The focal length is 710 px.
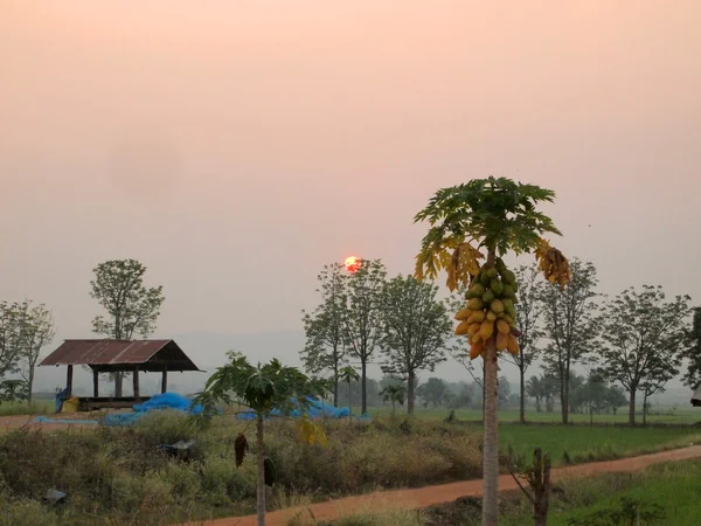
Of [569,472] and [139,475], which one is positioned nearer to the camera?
[139,475]

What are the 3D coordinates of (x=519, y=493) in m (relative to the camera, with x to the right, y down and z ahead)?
(4.17, 5.71, 17.56)

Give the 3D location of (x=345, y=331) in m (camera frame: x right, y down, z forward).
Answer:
(-0.41, 5.39, 56.03)

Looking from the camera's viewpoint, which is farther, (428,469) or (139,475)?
(428,469)

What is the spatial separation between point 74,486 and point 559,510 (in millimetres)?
10291

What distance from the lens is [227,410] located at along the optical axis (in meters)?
27.9

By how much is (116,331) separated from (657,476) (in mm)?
39495

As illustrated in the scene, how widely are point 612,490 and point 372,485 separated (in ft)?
19.5

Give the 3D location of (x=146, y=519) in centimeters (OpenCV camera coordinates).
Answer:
(-333, 419, 1159)

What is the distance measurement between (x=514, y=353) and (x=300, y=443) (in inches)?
438

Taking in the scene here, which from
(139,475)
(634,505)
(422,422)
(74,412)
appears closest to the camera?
(634,505)

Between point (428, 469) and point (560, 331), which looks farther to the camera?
point (560, 331)

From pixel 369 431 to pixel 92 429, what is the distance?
942cm

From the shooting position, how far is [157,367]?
37781 millimetres

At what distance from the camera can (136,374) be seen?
1398 inches

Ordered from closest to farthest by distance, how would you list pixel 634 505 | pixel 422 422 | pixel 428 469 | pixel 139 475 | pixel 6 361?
pixel 634 505, pixel 139 475, pixel 428 469, pixel 422 422, pixel 6 361

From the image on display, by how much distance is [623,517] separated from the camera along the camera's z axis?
9.38 metres

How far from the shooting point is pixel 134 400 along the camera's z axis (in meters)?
35.0

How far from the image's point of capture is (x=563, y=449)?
3012 cm

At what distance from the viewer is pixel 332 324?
56.6 m

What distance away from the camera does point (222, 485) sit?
16031mm

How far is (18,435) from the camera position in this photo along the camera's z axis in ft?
51.4

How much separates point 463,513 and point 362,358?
133 ft
